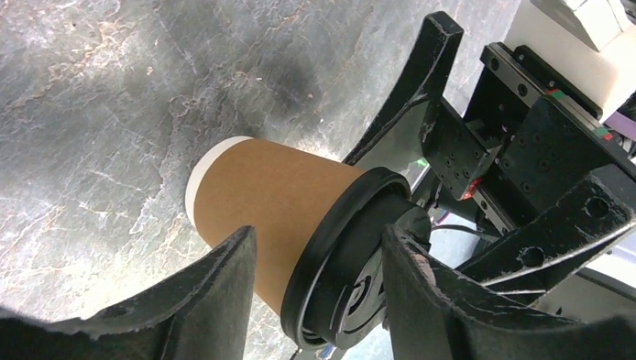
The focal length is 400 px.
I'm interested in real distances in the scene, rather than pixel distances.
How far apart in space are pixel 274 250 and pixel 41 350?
12.7cm

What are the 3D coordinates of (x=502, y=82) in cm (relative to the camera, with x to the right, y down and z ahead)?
(9.2, -4.9, 19.7)

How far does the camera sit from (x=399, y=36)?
307 mm

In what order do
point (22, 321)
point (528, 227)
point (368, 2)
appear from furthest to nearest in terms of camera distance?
1. point (368, 2)
2. point (528, 227)
3. point (22, 321)

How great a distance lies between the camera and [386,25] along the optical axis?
28.9 cm

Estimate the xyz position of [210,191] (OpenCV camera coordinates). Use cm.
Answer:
(-5.3, 0.6, 19.5)

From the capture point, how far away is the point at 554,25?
16.0cm

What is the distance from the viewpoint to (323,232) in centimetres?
15.1

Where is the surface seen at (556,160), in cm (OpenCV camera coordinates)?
(10.2, -0.8, 16.7)

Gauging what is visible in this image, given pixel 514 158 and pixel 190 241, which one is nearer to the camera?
pixel 514 158

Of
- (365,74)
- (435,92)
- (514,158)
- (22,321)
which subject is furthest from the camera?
(365,74)

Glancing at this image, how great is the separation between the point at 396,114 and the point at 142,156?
13.0cm

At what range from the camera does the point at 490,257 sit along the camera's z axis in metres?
0.17

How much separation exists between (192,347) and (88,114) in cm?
12.1

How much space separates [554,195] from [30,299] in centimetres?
22.9

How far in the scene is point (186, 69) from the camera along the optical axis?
179 millimetres

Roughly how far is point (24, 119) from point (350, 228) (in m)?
0.12

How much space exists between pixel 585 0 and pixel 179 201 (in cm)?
18.9

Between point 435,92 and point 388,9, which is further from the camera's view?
point 388,9

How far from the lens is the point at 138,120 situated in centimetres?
17.1

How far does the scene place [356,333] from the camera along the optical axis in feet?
0.57

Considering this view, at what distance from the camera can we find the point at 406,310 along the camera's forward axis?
0.312 ft

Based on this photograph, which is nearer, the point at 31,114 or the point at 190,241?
the point at 31,114
